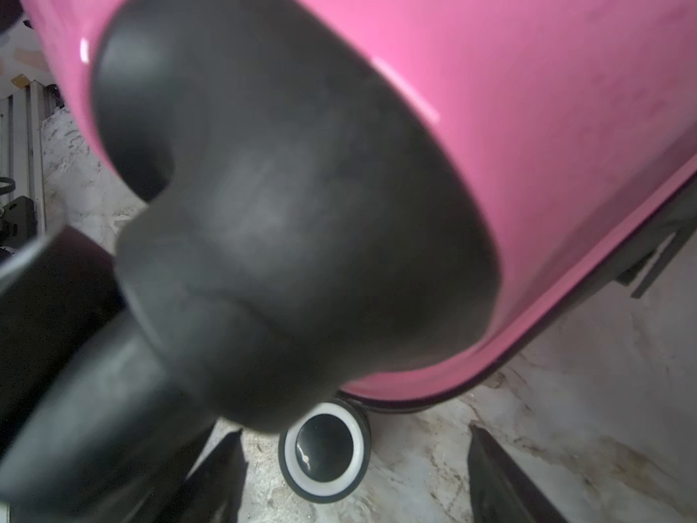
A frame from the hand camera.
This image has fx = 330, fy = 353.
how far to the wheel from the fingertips 11.2 cm
